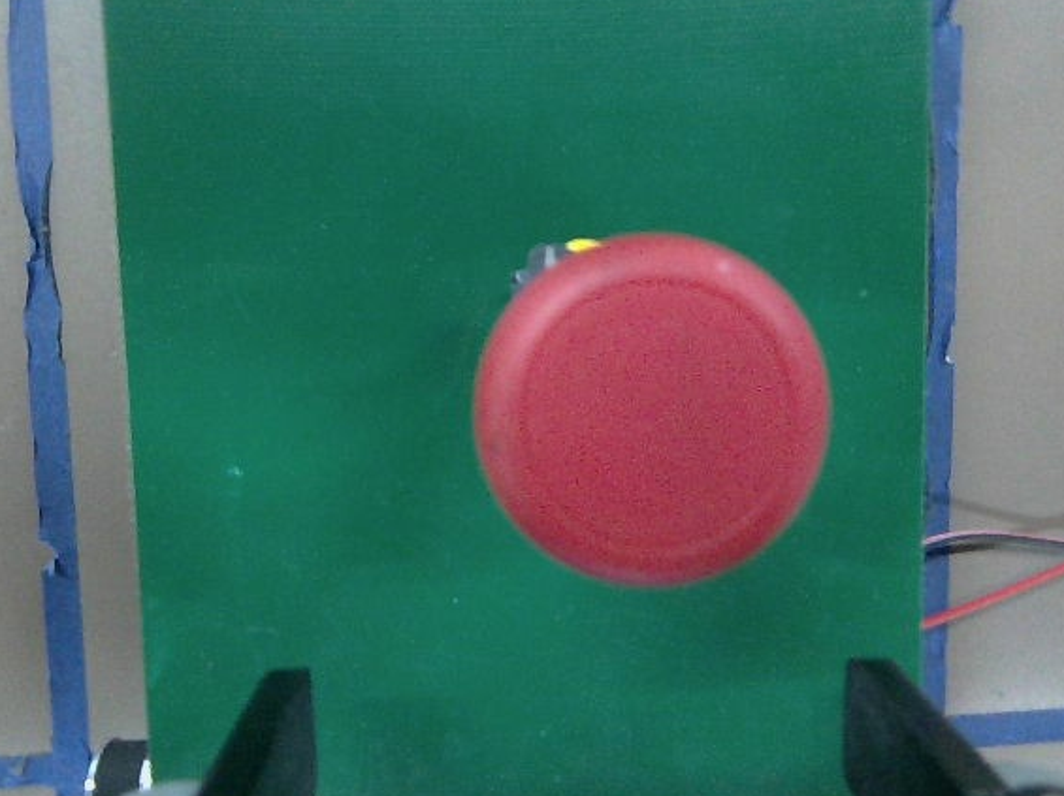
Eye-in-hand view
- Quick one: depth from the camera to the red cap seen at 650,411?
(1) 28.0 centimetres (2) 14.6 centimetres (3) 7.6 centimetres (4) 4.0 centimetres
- 2
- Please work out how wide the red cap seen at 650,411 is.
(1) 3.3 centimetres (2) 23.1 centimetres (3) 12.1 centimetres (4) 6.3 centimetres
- 4
